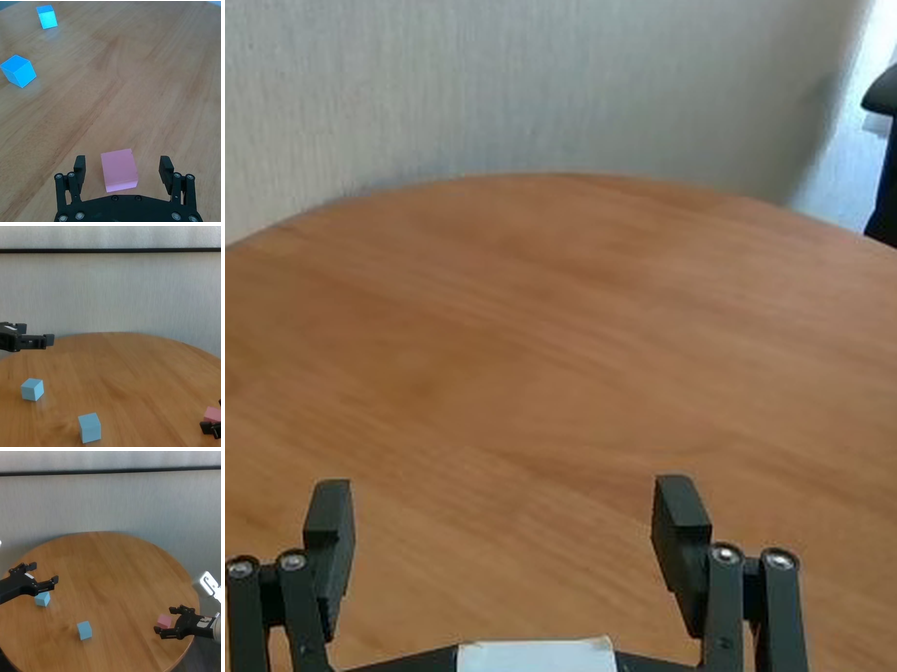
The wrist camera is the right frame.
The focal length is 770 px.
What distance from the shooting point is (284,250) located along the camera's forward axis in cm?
50.2

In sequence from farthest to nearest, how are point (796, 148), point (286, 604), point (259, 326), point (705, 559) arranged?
1. point (796, 148)
2. point (259, 326)
3. point (705, 559)
4. point (286, 604)

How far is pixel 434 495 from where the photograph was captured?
0.361 metres

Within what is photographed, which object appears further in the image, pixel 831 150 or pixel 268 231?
pixel 831 150

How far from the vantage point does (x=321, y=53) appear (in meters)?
0.492

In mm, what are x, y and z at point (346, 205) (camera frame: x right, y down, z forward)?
(-160, -97, 551)

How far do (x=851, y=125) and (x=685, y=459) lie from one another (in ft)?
3.906

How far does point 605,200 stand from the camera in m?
0.575

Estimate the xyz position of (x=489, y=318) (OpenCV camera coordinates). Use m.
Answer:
(-0.044, -0.011, 0.463)

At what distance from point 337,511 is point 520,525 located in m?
0.201

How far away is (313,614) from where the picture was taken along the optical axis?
130 millimetres

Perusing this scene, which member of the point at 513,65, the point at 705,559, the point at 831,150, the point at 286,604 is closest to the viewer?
the point at 286,604

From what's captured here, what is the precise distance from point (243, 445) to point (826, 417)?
0.300 metres

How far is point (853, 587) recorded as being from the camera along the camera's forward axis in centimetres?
34.4

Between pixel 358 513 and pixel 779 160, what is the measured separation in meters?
1.055

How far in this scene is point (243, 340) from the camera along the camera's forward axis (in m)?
0.432

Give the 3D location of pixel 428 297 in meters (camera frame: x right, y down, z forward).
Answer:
(-0.084, -0.025, 0.474)

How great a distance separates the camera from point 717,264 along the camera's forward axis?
0.520 meters

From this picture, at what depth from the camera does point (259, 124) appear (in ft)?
1.570

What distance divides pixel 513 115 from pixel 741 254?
0.869 ft

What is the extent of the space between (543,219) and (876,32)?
40.14 inches

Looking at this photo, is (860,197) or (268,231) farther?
(860,197)

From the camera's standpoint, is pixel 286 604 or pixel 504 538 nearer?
pixel 286 604
